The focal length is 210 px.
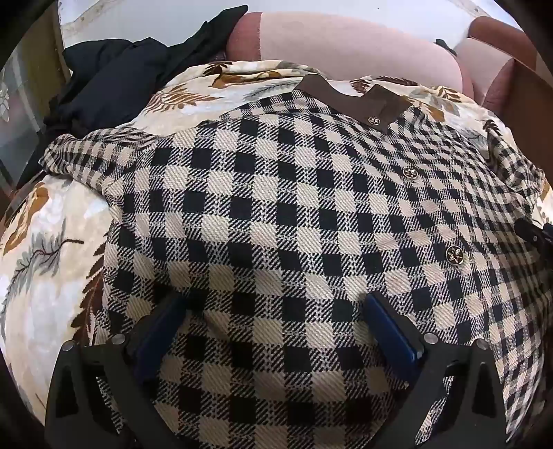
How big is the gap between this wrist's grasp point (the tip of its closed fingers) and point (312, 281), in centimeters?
2.5

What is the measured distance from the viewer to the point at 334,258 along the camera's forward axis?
12.5 centimetres

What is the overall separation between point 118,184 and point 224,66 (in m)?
0.412

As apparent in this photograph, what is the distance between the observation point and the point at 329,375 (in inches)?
3.44

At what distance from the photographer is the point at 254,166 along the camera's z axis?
133mm

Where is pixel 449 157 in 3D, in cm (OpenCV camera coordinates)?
(21.6, -9.1, 18.6)

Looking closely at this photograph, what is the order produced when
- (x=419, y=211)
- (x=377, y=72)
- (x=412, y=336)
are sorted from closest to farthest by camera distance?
(x=412, y=336), (x=419, y=211), (x=377, y=72)

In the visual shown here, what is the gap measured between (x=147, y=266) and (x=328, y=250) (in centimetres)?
11.4

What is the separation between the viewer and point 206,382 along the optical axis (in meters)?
0.085

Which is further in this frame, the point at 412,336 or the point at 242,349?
the point at 242,349

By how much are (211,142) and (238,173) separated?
0.030 m

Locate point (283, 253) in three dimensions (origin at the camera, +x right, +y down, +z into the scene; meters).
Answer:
(0.005, 0.013, 0.122)

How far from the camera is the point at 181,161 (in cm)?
12.4

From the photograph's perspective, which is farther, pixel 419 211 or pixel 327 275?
pixel 419 211

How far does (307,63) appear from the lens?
414 millimetres

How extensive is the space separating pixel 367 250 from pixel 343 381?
0.269ft

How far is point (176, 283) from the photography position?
4.59 inches

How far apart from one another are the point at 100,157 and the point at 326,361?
22.8 centimetres

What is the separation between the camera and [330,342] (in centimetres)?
9.9

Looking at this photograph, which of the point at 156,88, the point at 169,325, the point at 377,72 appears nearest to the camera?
the point at 169,325

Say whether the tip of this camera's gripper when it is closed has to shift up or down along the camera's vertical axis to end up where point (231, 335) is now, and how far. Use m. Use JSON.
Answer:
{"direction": "down", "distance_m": 0.021}

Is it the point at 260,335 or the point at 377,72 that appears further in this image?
the point at 377,72

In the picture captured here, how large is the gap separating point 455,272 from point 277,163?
0.149m

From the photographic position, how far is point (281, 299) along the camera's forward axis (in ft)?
0.371

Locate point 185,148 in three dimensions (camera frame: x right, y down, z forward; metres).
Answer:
(-0.060, -0.055, 0.125)

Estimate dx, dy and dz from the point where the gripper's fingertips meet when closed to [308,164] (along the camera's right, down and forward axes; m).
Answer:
(0.024, -0.082, 0.016)

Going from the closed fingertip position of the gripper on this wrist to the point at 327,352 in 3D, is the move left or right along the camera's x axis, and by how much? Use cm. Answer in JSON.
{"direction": "right", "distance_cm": 2.8}
